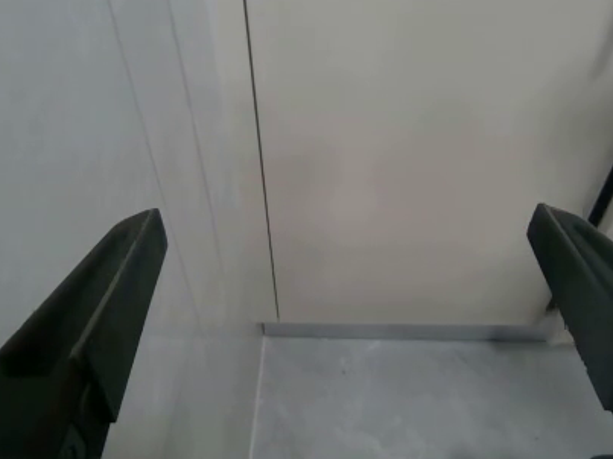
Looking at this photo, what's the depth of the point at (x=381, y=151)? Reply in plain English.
Somewhere near 53.1 centimetres.
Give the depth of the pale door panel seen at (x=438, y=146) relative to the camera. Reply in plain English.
52.9 centimetres or so.
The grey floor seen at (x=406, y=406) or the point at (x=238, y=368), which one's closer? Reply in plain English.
Closer: the point at (x=238, y=368)
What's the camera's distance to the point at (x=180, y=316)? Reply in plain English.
I'd estimate 34.6 centimetres.
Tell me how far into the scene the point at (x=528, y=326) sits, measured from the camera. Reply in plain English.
Around 73.6 centimetres.
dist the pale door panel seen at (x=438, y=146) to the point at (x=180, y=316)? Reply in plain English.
The distance is about 33.0 centimetres.
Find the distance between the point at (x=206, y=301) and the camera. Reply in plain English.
Around 41.9 centimetres.
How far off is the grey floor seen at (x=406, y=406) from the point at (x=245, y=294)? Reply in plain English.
Best guess: 33.2 centimetres.
